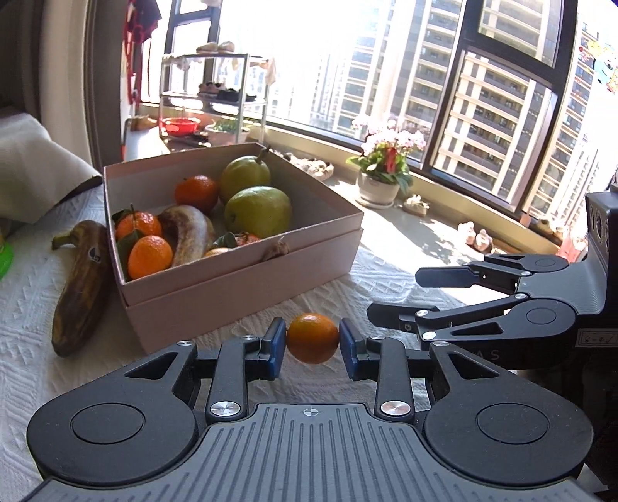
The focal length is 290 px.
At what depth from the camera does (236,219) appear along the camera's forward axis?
0.838 feet

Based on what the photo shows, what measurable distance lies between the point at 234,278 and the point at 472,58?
1978 millimetres

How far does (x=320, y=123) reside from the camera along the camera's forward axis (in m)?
2.06

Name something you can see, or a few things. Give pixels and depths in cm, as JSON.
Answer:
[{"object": "loose tangerine", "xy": [312, 338], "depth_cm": 13.6}, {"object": "browned banana", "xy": [79, 286], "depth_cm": 16.6}, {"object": "pink box", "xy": [247, 286], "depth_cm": 19.8}]

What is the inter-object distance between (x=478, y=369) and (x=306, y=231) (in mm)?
154

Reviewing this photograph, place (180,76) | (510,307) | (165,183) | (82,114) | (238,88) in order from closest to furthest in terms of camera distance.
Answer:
1. (510,307)
2. (165,183)
3. (82,114)
4. (238,88)
5. (180,76)

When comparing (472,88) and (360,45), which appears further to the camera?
(360,45)

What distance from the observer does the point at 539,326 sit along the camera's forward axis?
0.11 m

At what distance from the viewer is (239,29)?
1.84 meters

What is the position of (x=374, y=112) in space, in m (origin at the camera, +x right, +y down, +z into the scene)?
(0.473, -1.023, 1.857)

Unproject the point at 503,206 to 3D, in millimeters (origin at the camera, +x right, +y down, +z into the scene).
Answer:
(1262, -315, 1553)

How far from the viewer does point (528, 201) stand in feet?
4.80

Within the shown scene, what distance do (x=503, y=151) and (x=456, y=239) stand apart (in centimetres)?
70.7

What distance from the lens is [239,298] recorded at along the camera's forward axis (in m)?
0.20

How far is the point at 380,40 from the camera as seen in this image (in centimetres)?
157.5

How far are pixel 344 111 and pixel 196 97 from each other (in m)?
1.17

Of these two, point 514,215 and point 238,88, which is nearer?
point 514,215

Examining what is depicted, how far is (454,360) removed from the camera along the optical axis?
8.3 centimetres
